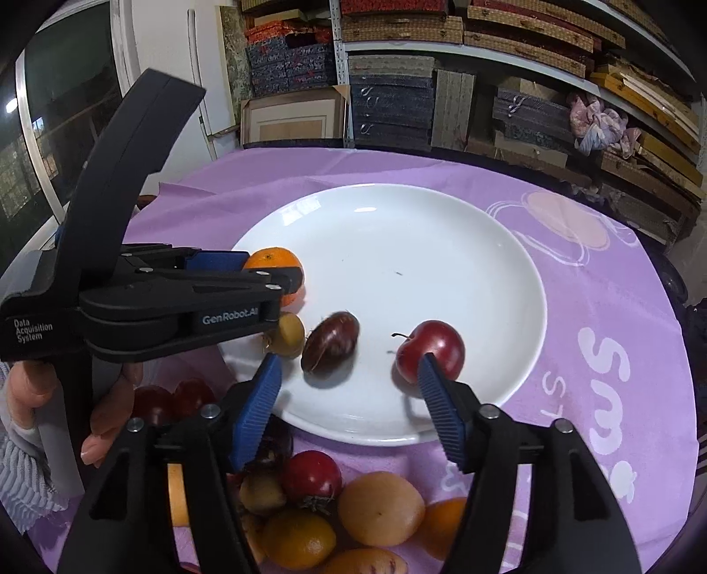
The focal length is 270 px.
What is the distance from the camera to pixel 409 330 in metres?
0.190

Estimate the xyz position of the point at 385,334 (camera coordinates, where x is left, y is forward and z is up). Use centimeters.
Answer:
(-2.5, 19.0, -3.1)

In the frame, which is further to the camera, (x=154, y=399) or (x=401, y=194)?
(x=401, y=194)

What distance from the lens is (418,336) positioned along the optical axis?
0.471ft

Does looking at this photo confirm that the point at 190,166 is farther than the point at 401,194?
Yes

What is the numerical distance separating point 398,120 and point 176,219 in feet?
3.657

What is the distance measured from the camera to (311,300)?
0.217 meters

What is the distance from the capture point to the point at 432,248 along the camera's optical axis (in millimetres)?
250

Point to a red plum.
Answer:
[435, 349]

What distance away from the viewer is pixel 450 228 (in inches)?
10.04

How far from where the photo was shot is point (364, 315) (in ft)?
0.666

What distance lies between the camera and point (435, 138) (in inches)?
42.05

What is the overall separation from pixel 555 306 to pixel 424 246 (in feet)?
0.464

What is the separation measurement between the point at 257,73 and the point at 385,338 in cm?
169.6

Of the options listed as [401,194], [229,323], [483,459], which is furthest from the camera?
[401,194]

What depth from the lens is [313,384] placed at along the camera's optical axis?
0.163 metres

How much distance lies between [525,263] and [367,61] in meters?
1.247

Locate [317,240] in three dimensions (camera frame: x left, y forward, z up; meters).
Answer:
(0.032, 0.263, 0.049)
